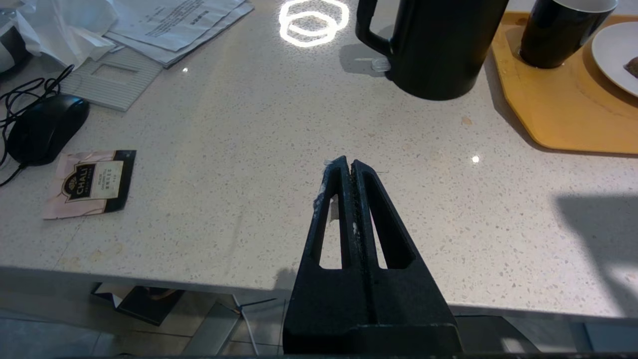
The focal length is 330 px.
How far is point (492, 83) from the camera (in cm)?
47.1
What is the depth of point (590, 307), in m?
0.312
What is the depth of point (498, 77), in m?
0.476
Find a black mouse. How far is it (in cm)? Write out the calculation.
Position in the image: (50, 122)
Edge pixels: (26, 110), (66, 143)
Span in pixels = √((66 - 26)² + (143 - 110)²) = 52 px
Actual span ≈ 6.9 cm
Depth = focal length × actual span / span in pixels = 330 × 6.9 / 52 = 43.8 cm
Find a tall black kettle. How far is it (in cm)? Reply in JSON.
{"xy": [435, 49], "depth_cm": 40.2}
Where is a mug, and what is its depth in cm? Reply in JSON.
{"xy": [565, 20], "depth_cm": 41.8}
